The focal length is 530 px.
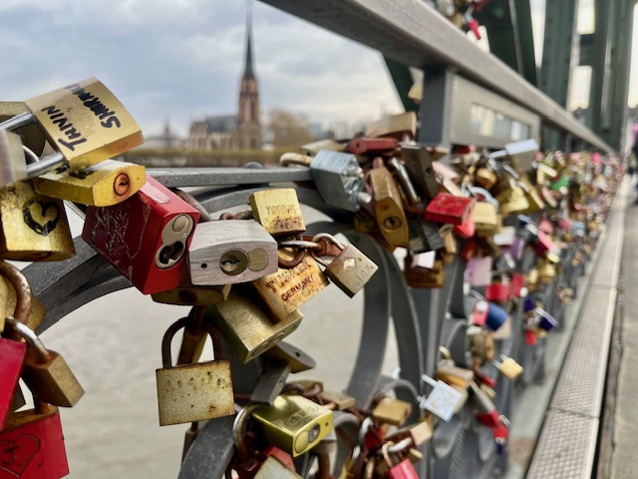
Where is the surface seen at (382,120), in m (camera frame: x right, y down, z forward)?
(0.08, -0.15, 0.68)

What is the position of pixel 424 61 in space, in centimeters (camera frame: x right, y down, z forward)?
(15, -25, 75)

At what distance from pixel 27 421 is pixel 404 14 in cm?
53

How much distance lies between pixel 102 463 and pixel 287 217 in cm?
180

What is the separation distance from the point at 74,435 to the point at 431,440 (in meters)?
1.58

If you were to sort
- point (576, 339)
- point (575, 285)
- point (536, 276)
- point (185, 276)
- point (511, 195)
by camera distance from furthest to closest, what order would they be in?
point (575, 285) → point (576, 339) → point (536, 276) → point (511, 195) → point (185, 276)

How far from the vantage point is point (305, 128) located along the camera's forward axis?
1923 cm

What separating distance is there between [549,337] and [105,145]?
2368 millimetres

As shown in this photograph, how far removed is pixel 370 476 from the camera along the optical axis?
2.14ft

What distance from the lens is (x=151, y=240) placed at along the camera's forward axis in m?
0.27

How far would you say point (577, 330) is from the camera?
234 cm

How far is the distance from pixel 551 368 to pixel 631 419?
35 centimetres

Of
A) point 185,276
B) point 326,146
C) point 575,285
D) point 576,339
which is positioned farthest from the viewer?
point 575,285

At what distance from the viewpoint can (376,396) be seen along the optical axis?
0.73 m

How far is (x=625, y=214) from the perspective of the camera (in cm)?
732

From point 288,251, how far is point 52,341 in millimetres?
2338

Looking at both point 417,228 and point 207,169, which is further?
point 417,228

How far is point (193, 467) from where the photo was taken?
0.44 metres

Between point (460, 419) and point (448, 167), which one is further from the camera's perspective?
point (460, 419)

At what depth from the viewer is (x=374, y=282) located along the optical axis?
72 centimetres

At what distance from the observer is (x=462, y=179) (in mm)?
832

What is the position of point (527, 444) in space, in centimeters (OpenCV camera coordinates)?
(60, 59, 151)

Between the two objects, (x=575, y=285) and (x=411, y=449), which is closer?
(x=411, y=449)
